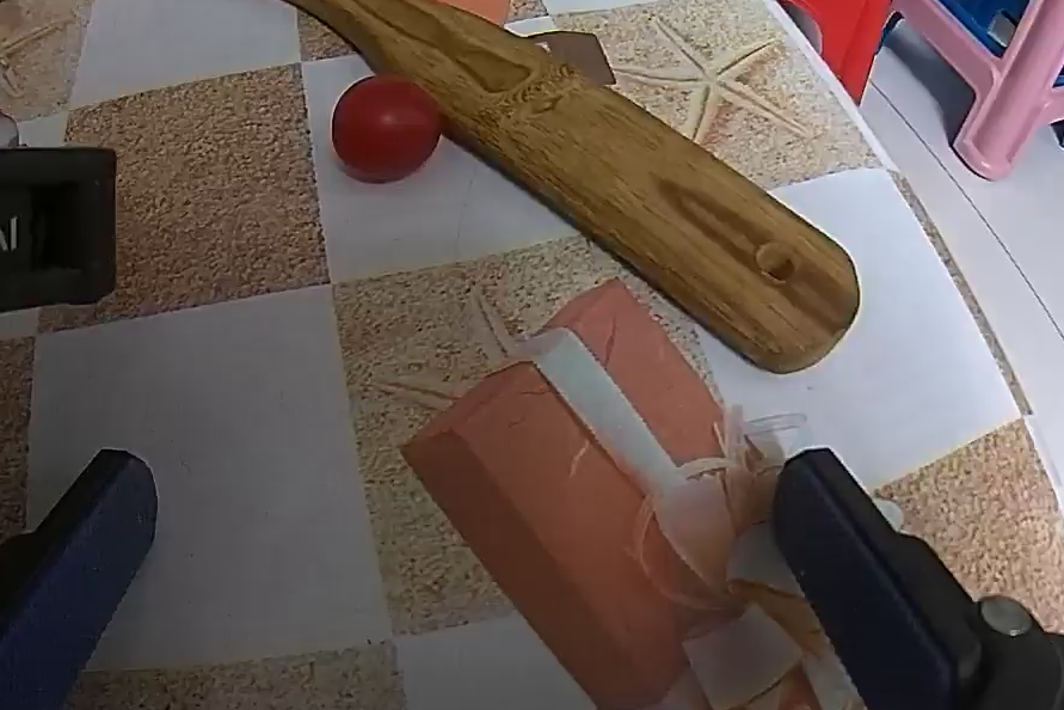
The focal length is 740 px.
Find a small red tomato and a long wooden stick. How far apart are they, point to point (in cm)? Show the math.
Small red tomato: at (383, 122), depth ≈ 14.1 cm
Long wooden stick: at (742, 262), depth ≈ 12.5 cm
Gap across the image ≈ 7.1 cm
Depth gap = 14.1 - 12.5 = 1.6 cm
Total distance = sqrt(gap across the image^2 + depth gap^2) = sqrt(7.1^2 + 1.6^2) = 7.3 cm
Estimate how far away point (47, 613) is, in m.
0.070
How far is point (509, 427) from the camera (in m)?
0.120
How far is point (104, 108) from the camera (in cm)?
16.6
